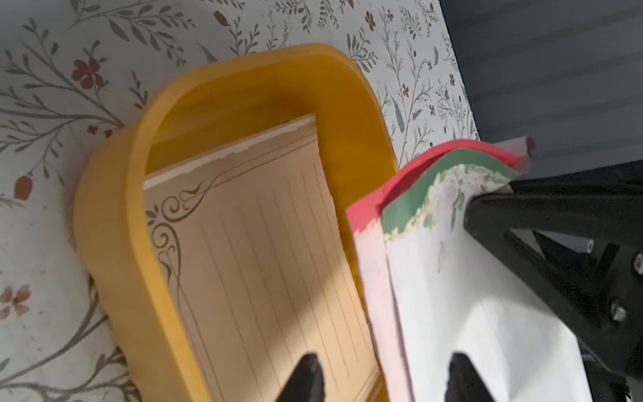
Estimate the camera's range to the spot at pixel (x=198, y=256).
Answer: 212mm
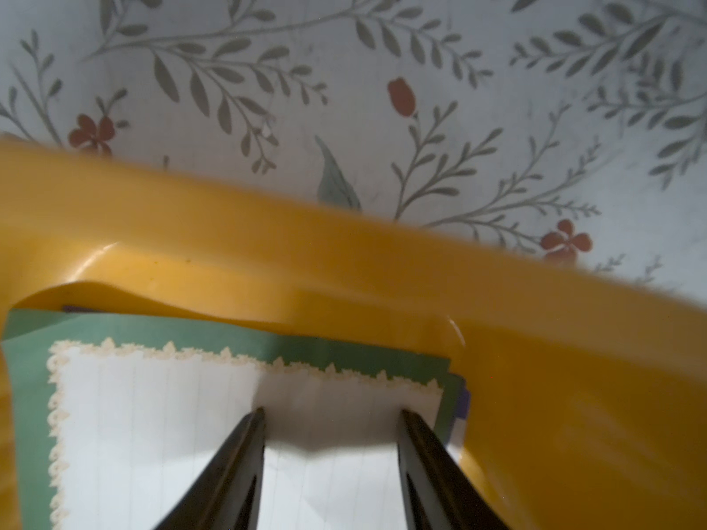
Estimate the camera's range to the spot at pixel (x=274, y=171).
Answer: 83mm
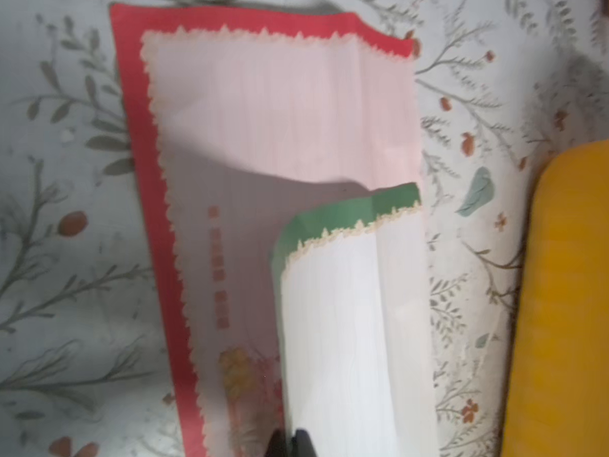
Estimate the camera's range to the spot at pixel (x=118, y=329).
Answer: 99mm
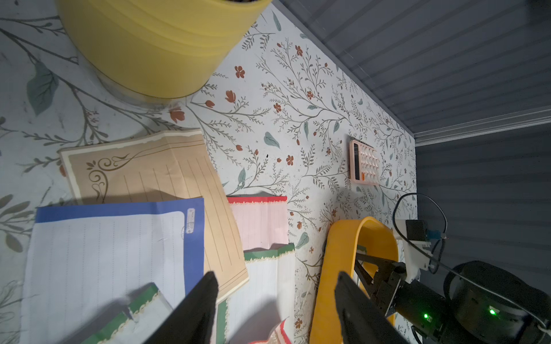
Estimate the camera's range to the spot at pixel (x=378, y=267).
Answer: 359mm
